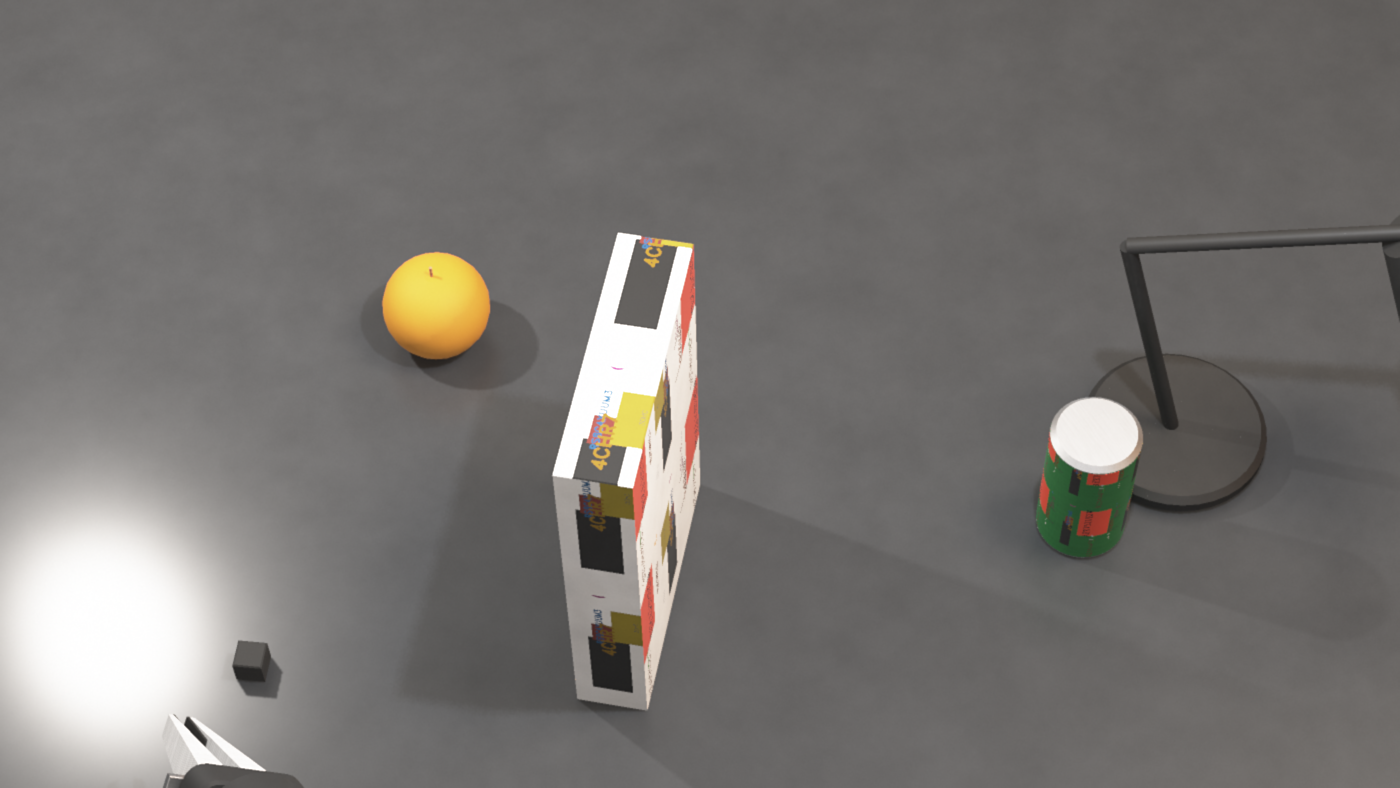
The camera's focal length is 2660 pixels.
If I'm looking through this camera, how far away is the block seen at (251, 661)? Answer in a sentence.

The block seen at (251, 661) sits about 1.91 m away.

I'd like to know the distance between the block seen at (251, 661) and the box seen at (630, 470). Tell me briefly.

About 0.39 m, straight-line.

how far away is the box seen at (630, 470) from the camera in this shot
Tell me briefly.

1.67 m.

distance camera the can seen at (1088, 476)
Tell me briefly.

Looks like 1.88 m.

